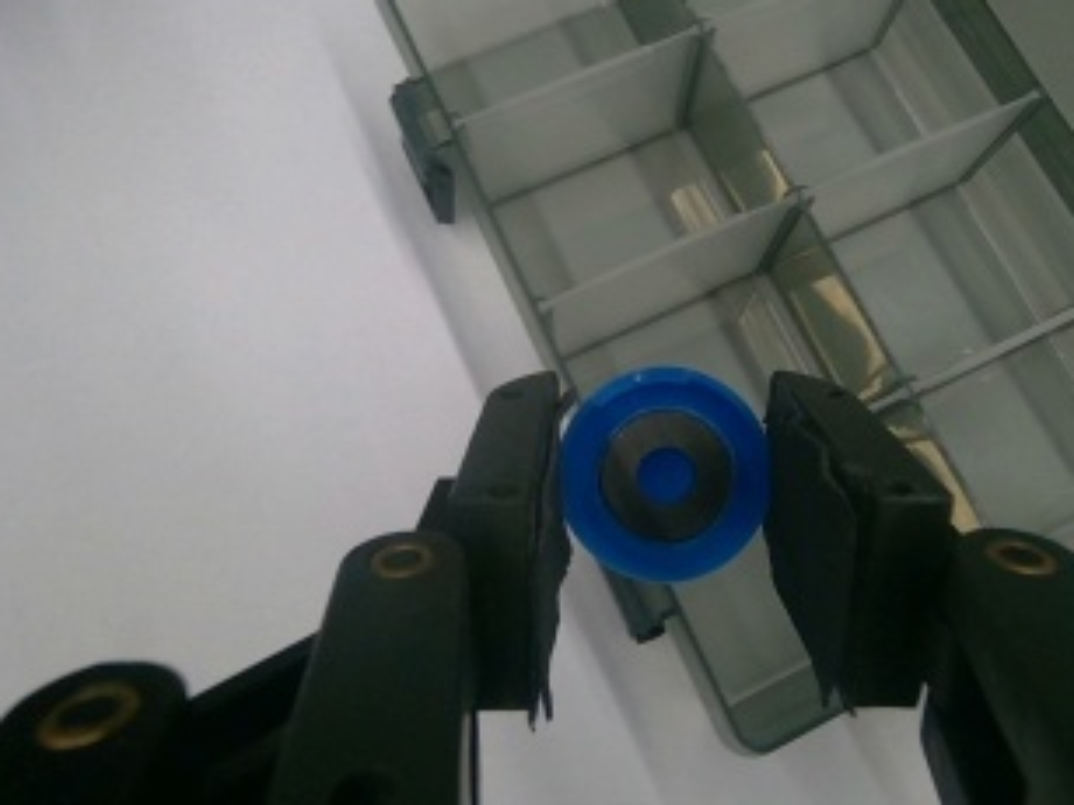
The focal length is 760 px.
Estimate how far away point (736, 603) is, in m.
0.188
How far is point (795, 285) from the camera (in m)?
0.193
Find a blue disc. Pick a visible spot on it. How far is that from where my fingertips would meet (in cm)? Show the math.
Where the fingertips would meet: pixel (657, 429), depth ≈ 11.2 cm
Blue disc: pixel (655, 393), depth ≈ 9.4 cm
Forward = object depth - fingertip depth = 9.4 - 11.2 = -1.8 cm
Right of the fingertips ≈ -0.2 cm
Down from the fingertips ≈ -0.5 cm
Distance = √(forward² + right² + down²) = √((-1.8)² + (-0.2)² + (-0.5)²) = 1.9 cm
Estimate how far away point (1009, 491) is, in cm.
19.5
